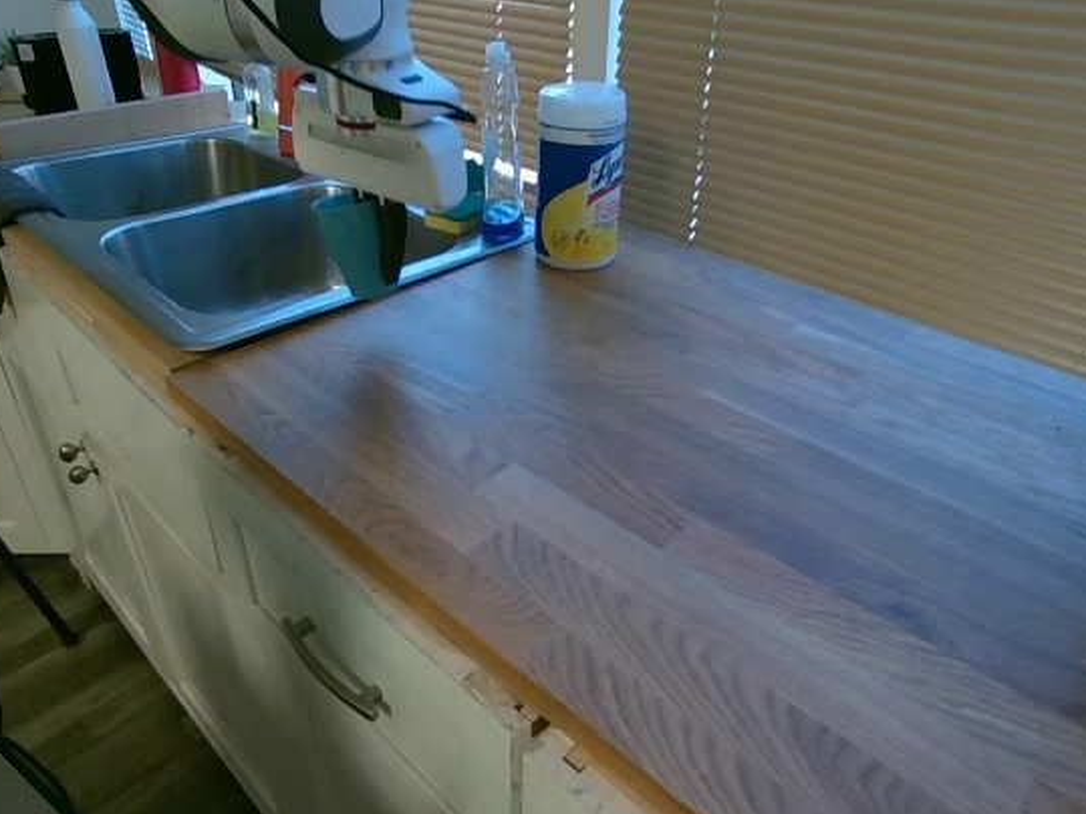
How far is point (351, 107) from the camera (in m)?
0.67
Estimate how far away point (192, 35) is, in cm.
59.8
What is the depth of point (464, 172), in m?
0.69
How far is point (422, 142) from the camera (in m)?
0.66
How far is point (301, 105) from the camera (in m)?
0.75
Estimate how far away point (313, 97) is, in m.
0.74
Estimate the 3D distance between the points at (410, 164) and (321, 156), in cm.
12.3
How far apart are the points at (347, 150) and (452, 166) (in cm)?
12.0
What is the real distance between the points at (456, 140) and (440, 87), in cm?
4.4
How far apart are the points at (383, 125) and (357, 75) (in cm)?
4.4
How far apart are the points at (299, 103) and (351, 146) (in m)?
0.07
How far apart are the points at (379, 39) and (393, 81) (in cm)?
3.4
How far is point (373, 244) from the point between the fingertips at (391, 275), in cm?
3.8
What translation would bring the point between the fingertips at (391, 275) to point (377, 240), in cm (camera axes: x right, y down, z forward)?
-0.9, -3.0, -2.9
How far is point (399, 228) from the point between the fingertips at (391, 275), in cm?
5.7
